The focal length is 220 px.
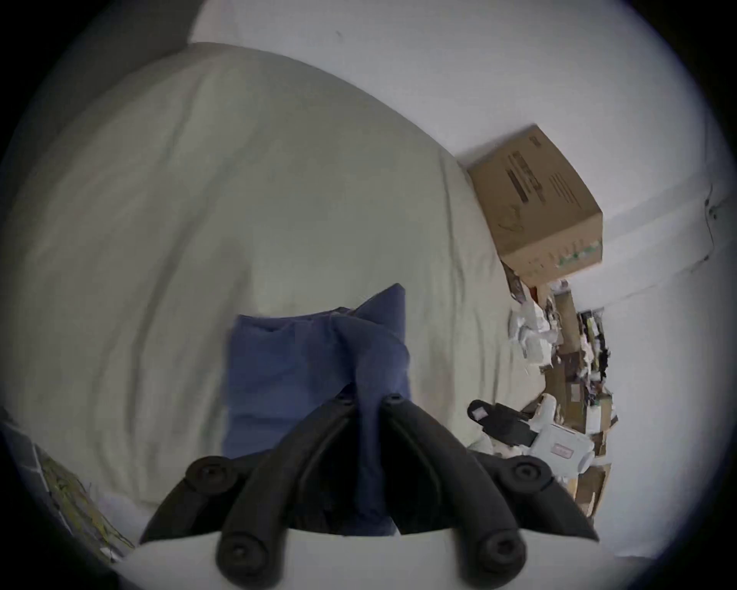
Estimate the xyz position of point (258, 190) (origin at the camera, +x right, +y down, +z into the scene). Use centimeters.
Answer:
(-15.5, -14.9, 26.0)

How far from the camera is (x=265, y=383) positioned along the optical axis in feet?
0.630

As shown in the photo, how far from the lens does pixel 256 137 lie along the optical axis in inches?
10.97

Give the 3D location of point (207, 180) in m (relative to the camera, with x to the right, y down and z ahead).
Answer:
(-0.219, -0.156, 0.216)

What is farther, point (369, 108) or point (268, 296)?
point (369, 108)

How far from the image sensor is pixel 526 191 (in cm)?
71.8

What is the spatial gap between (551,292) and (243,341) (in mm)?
1894

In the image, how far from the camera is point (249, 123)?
277 millimetres

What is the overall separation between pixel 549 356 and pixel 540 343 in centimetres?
15.4

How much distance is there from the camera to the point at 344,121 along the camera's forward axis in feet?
1.452

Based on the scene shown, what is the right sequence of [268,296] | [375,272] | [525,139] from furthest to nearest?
[525,139]
[375,272]
[268,296]

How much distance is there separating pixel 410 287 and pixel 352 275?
0.384ft

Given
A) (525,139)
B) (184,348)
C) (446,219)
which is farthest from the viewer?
(525,139)

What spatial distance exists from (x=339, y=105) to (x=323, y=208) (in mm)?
439

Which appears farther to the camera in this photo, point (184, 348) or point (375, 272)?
point (375, 272)

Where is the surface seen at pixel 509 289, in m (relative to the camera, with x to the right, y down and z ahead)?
(0.570, -0.027, 0.767)

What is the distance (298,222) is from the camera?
0.285m

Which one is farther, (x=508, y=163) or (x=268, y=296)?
(x=508, y=163)

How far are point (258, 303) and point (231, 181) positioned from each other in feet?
0.591

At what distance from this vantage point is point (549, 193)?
626mm

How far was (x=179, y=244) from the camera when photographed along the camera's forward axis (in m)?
0.182

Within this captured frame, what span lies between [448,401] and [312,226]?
38.0 centimetres

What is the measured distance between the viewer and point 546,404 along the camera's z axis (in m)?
0.224
